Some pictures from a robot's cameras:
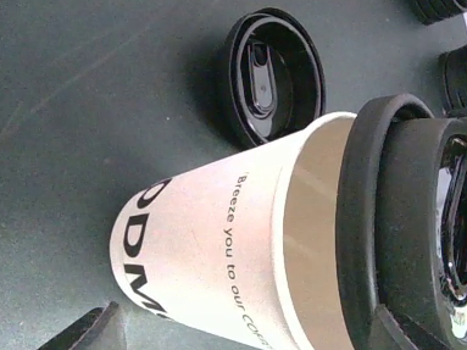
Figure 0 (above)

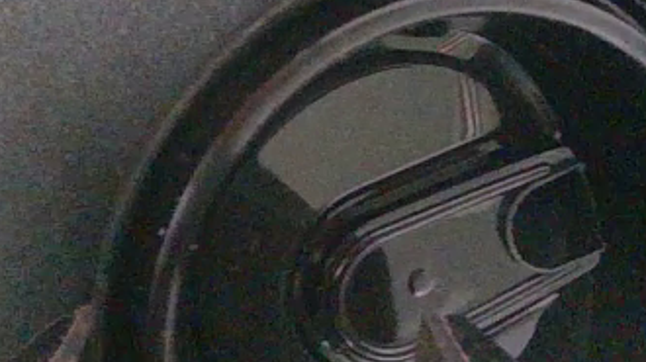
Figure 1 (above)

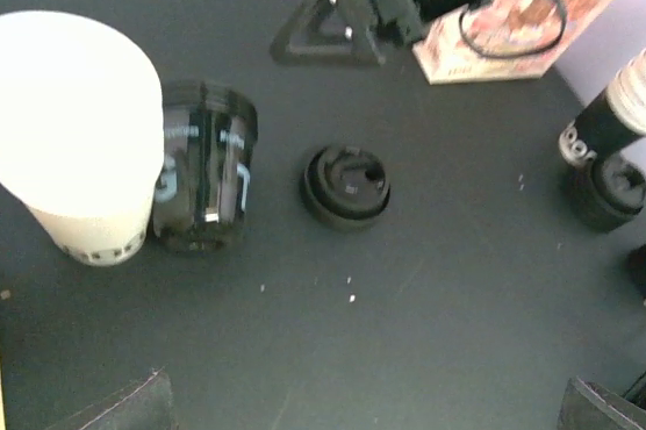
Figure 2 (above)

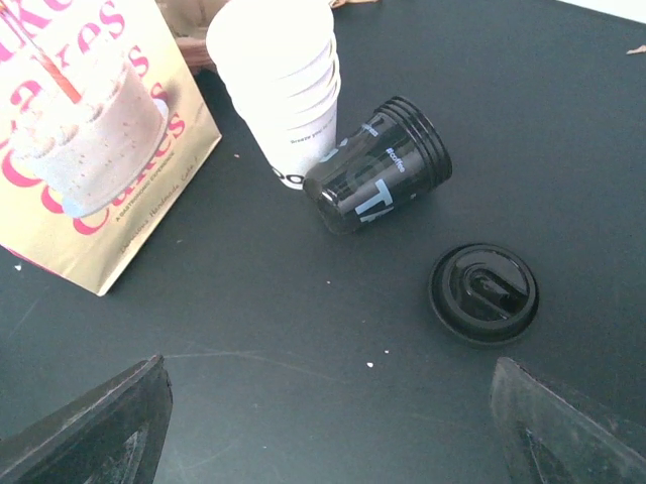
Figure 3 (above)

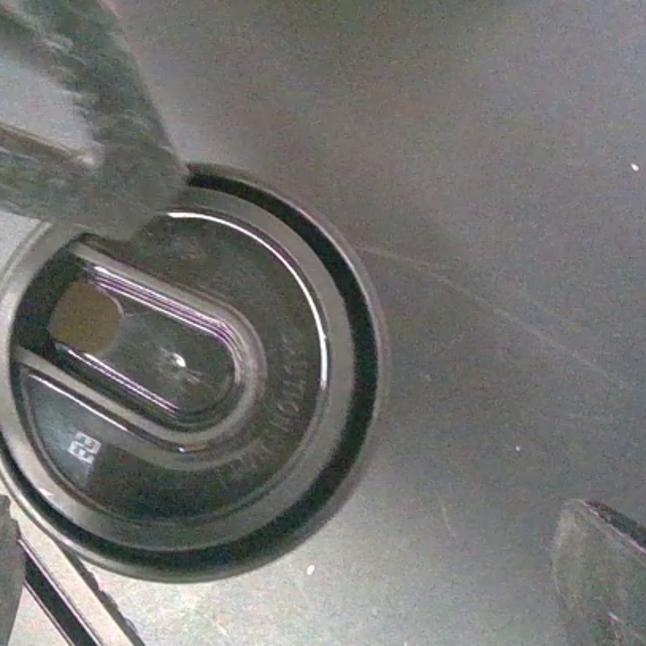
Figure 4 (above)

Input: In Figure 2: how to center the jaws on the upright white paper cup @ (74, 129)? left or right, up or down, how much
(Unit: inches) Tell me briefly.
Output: Shift 5.4in left and 1.2in up.
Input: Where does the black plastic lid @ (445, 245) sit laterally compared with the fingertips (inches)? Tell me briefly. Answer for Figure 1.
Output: Around 1.0in right.
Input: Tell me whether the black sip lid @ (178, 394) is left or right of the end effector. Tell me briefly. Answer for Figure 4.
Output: I'm going with left.
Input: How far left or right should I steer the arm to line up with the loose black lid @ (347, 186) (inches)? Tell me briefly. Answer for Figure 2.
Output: 0.9in left to line up with the loose black lid @ (347, 186).
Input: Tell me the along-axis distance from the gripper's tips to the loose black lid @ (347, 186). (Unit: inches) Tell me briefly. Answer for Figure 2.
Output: 13.0in ahead.
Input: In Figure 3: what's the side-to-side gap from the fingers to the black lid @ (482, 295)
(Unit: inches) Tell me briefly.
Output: About 4.8in right, I think.
